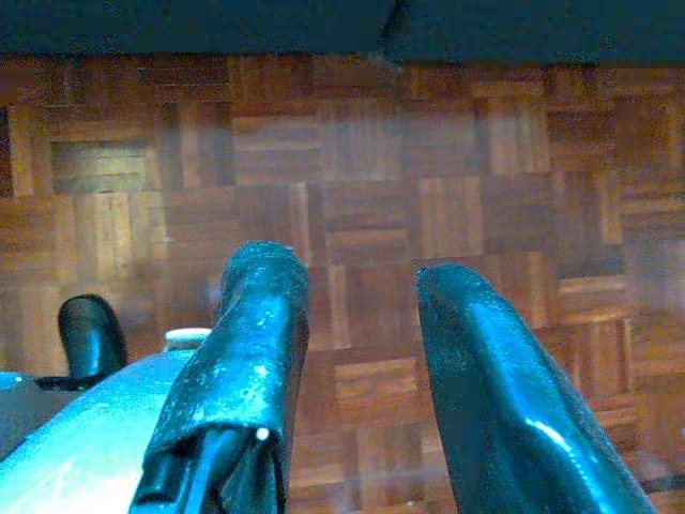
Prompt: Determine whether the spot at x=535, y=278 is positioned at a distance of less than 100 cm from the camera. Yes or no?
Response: yes

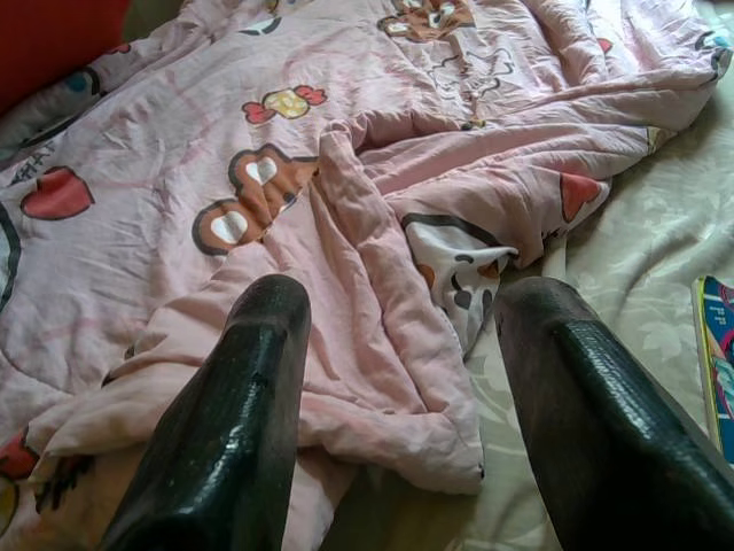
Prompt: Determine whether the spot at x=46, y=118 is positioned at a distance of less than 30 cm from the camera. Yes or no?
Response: no

